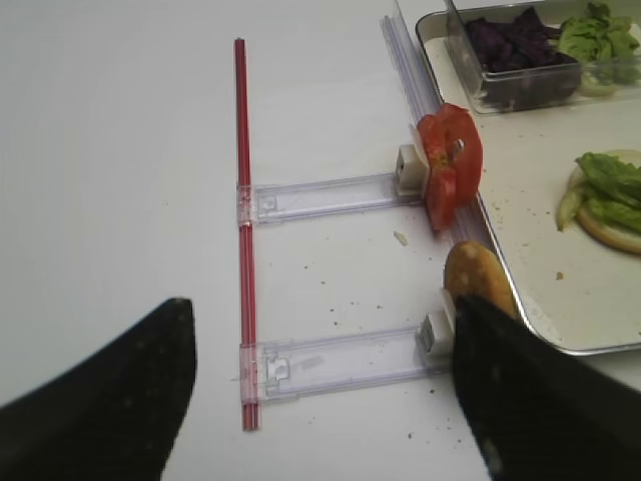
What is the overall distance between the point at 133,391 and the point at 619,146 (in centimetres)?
45.7

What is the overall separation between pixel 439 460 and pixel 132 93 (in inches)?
16.75

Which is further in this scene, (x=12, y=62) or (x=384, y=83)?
(x=12, y=62)

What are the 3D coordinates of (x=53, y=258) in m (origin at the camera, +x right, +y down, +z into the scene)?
(-0.211, 0.032, 0.390)

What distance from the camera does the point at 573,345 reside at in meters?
0.33

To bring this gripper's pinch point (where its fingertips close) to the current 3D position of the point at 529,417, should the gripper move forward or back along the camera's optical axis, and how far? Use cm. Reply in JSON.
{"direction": "back", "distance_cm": 3.9}

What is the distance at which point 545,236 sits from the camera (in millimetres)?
380

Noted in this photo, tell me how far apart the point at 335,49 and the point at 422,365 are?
0.34m

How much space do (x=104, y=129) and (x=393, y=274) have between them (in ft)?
1.00

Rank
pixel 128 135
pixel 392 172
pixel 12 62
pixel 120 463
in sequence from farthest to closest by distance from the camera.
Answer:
pixel 12 62, pixel 128 135, pixel 392 172, pixel 120 463

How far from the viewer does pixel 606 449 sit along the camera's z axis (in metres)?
0.06

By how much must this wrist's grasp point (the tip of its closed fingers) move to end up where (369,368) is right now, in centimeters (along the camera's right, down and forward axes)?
(3.1, 7.3, 21.0)

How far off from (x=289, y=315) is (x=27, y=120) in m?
0.33

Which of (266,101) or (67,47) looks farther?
(67,47)

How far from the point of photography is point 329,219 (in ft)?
1.31

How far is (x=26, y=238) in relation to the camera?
40.2cm

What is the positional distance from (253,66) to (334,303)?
0.923ft

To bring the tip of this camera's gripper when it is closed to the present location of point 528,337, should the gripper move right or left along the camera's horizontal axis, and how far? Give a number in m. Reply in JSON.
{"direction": "right", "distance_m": 0.038}

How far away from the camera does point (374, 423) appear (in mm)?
311

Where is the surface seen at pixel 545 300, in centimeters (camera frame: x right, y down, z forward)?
(15.9, 5.9, 35.1)

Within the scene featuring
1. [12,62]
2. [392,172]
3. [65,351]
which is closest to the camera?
[65,351]

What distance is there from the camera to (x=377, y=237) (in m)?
0.39

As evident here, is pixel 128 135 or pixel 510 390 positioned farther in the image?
pixel 128 135

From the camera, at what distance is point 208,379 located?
330 mm

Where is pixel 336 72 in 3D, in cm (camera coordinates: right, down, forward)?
(1.5, -14.8, 50.4)

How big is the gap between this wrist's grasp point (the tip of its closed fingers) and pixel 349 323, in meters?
0.23

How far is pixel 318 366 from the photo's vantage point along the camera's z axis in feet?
1.09
